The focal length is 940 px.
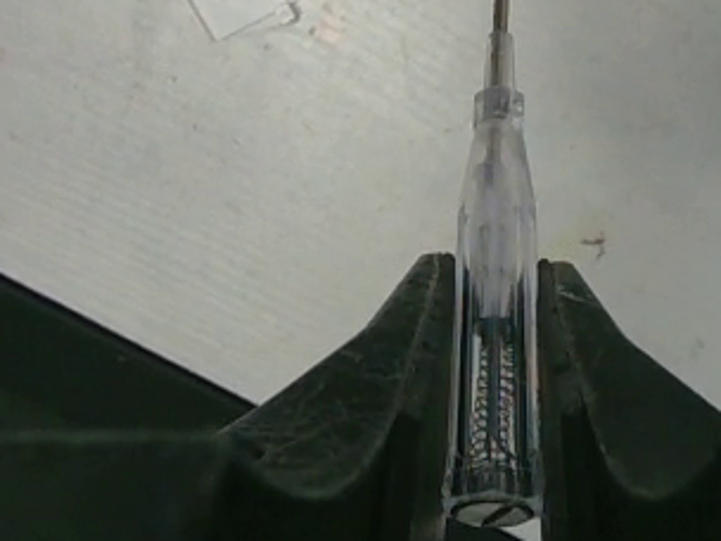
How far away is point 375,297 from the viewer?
0.973 feet

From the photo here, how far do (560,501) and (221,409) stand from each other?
10.02 inches

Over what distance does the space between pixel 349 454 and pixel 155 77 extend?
8.89 inches

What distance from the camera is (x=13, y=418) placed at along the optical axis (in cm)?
34.5

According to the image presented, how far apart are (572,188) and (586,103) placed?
2.6 cm

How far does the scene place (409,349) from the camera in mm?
102

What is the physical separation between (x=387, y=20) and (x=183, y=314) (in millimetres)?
118

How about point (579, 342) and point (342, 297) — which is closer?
point (579, 342)

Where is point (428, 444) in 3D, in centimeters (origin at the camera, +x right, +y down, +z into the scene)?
(0.6, 1.6, 8.7)

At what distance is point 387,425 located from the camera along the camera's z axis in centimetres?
8.1

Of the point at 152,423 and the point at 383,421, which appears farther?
the point at 152,423

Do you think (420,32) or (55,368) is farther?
(55,368)

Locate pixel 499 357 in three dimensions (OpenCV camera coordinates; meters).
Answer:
(0.018, 0.011, 0.123)

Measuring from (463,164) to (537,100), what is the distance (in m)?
0.029

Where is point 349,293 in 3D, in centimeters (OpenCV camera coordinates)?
(-0.2, 0.6, 29.8)

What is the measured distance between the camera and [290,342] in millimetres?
310

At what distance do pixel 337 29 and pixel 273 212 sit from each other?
61 millimetres

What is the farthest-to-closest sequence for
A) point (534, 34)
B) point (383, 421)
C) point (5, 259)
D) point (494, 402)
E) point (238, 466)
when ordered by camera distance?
1. point (5, 259)
2. point (534, 34)
3. point (494, 402)
4. point (383, 421)
5. point (238, 466)

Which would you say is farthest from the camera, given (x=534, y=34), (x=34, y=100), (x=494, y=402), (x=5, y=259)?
(x=5, y=259)

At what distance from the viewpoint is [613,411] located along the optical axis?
8.3 centimetres

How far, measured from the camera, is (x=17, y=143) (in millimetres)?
300

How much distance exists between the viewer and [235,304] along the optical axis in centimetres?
30.9

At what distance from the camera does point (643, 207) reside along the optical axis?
0.264 meters
